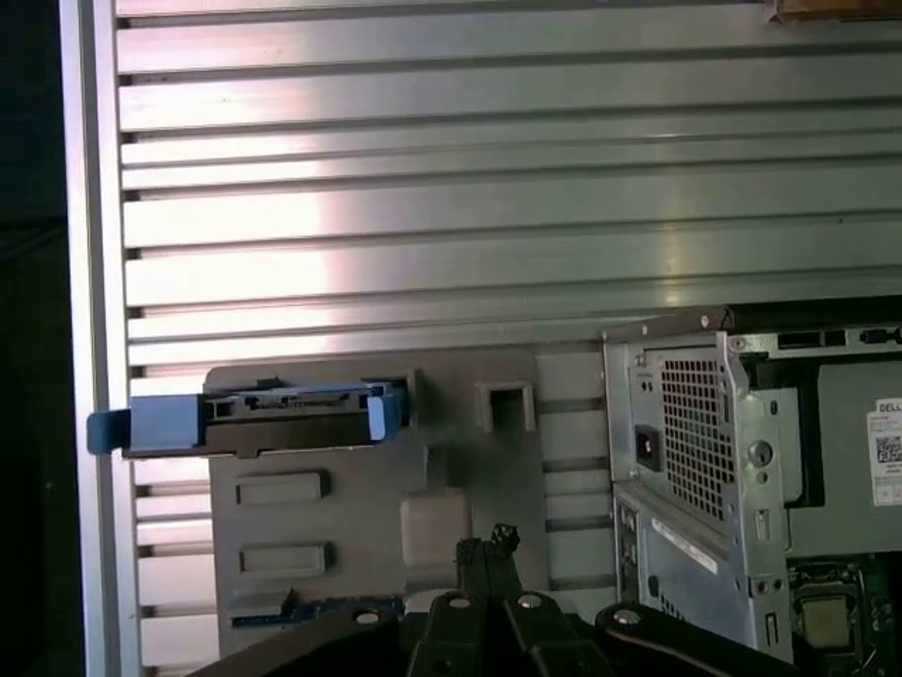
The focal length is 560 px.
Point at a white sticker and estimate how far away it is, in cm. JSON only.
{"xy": [884, 422], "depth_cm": 22.1}
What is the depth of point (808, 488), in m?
0.208
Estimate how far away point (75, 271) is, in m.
0.372
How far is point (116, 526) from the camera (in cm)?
36.7
